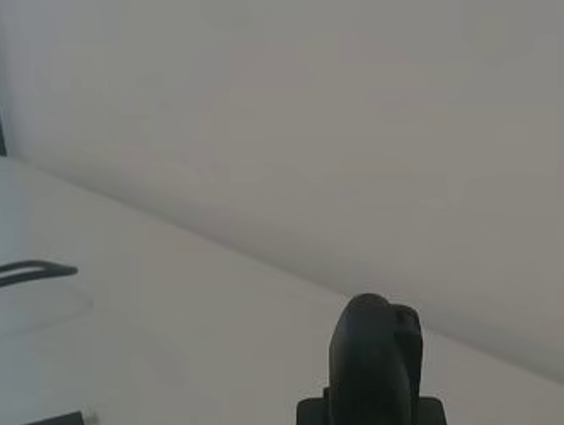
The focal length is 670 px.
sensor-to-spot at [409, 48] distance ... 0.37 m
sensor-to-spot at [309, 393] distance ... 0.29 m
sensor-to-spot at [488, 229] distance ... 0.36 m
